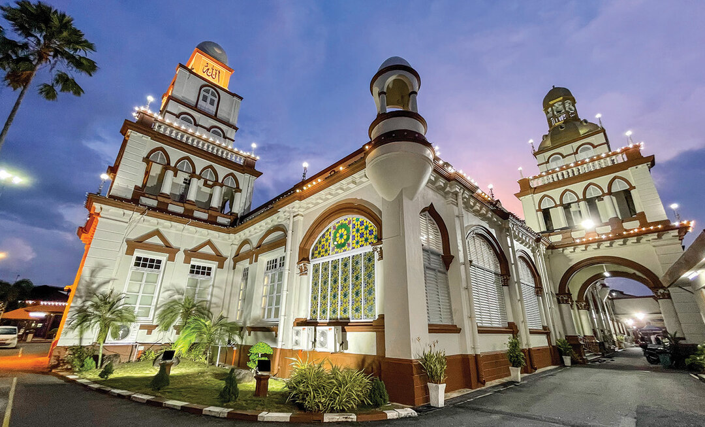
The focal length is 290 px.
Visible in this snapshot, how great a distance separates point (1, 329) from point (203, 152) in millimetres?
17402

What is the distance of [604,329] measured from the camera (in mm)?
23250

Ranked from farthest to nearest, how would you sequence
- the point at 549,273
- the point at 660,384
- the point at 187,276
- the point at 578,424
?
the point at 549,273 > the point at 187,276 > the point at 660,384 > the point at 578,424

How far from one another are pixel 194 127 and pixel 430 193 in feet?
47.4

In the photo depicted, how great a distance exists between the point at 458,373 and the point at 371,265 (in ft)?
12.0

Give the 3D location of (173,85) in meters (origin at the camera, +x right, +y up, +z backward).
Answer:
(-10.44, 7.44, -17.03)

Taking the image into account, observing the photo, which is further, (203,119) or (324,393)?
(203,119)

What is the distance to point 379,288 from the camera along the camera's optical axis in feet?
25.1

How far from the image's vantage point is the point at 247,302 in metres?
12.9

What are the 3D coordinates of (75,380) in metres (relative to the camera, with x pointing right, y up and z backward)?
(-7.56, -4.56, -7.94)

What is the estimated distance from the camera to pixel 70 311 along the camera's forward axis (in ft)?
34.1

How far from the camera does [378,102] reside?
26.5 ft

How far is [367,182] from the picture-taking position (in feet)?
29.3

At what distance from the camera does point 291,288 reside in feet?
33.0

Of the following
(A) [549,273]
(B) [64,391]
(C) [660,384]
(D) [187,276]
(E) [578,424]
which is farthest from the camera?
(A) [549,273]

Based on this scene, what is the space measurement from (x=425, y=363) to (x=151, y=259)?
12.3 meters

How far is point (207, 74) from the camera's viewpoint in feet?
64.7

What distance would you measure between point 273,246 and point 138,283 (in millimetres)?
6079

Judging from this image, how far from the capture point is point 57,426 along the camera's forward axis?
14.9ft

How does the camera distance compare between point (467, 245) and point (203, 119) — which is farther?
point (203, 119)

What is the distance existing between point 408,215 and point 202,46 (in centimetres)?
2100

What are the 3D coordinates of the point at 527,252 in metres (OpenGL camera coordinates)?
(8.74, -1.96, -14.57)

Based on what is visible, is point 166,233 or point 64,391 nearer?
point 64,391
